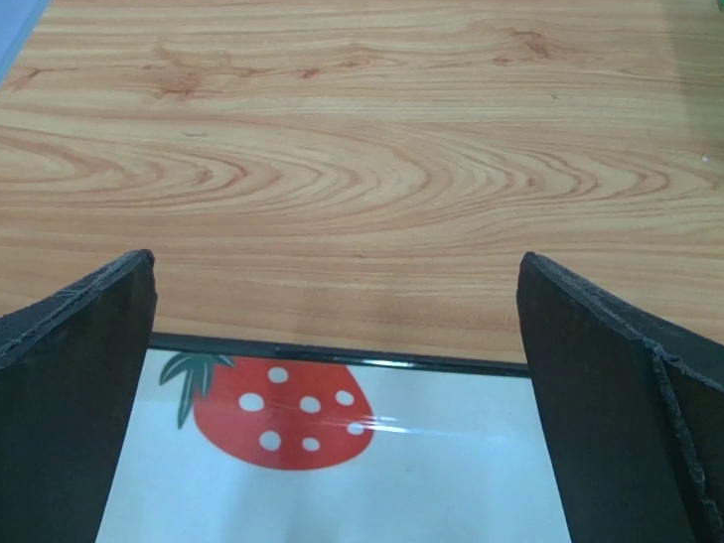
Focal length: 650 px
How far laterally do the gripper fingers have to travel to be aligned with the white strawberry-print tray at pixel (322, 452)?
Answer:
Left by 0.5 cm.
what depth is the white strawberry-print tray at
A. 22.3 cm
B. 15.7 cm
Answer:
A
